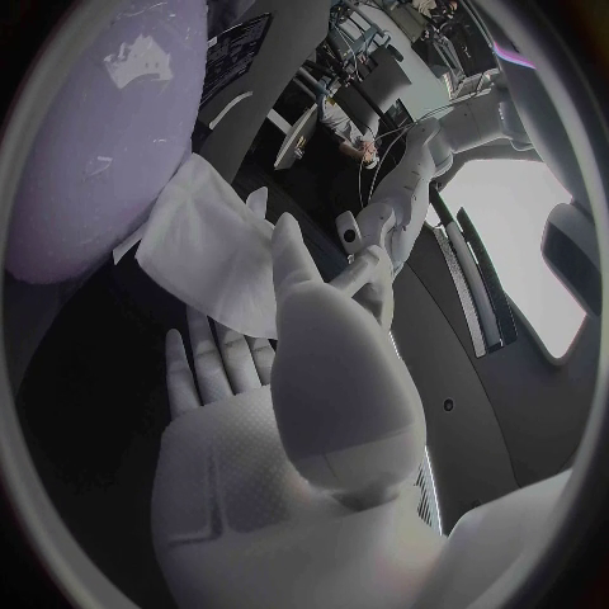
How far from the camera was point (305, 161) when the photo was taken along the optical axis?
2100 mm

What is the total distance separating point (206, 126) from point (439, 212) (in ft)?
2.421

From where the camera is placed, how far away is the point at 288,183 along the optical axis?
2.235 meters

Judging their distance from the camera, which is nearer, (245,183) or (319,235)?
(245,183)

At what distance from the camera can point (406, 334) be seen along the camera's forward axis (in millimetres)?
1549

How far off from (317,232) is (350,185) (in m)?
0.810

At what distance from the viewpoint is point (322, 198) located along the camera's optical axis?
2381 millimetres

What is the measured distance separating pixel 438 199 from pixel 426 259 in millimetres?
1580

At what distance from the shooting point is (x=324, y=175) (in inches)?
86.82

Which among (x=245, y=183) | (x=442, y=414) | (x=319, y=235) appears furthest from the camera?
(x=319, y=235)

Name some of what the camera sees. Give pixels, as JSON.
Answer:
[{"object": "mask", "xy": [208, 260]}, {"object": "balloon", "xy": [103, 128]}]

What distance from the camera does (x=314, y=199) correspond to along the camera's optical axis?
237.9 centimetres

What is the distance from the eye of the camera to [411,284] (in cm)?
173.9

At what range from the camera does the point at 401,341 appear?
5.093 ft

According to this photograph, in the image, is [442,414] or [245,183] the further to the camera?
[245,183]

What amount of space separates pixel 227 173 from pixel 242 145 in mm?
95

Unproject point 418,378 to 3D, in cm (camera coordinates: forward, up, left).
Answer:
(124.3, -52.9, -104.2)

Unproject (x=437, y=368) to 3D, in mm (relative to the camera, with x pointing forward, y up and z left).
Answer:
(1158, -448, -1186)
